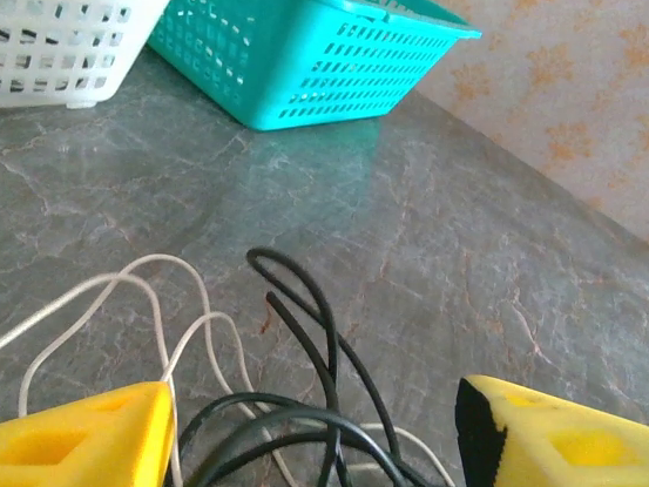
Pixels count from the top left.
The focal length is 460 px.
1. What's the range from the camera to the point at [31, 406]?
130 mm.
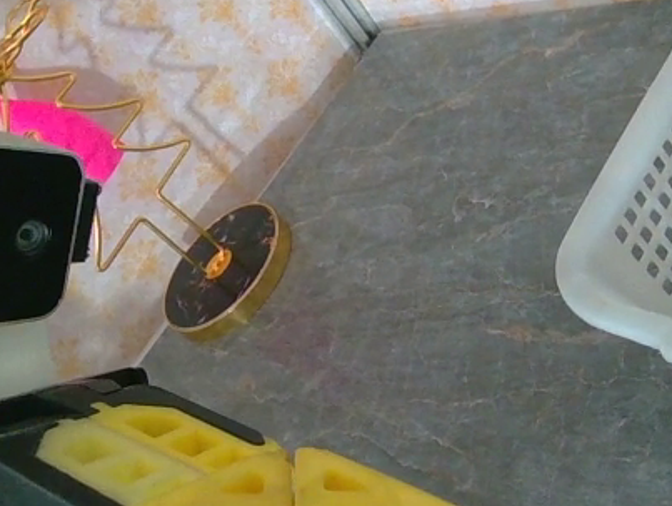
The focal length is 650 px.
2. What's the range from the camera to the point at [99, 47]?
667 mm.
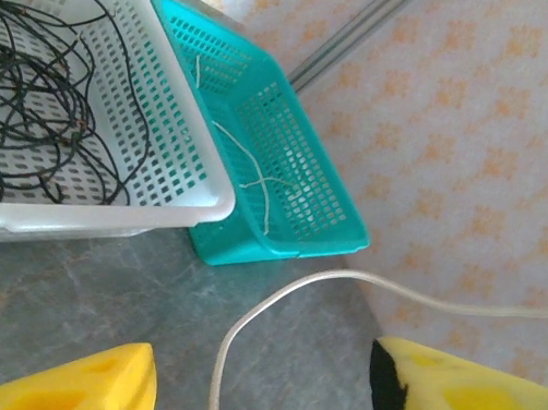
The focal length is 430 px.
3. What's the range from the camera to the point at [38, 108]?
399 mm.
